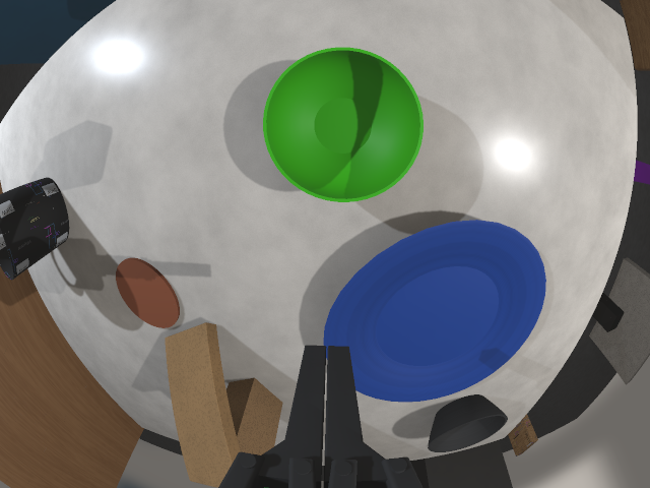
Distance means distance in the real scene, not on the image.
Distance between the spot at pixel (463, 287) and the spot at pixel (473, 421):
29 centimetres
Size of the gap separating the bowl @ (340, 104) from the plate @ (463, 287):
4 centimetres
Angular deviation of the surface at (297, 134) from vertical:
51 degrees
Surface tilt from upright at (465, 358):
71 degrees
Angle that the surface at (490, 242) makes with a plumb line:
65 degrees
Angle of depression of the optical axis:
65 degrees
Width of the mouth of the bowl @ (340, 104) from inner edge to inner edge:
8 centimetres
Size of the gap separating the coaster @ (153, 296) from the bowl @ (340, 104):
17 centimetres
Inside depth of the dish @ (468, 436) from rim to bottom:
5 centimetres
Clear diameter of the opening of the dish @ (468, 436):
11 centimetres
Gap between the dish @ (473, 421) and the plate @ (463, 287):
5 centimetres
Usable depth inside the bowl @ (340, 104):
3 centimetres
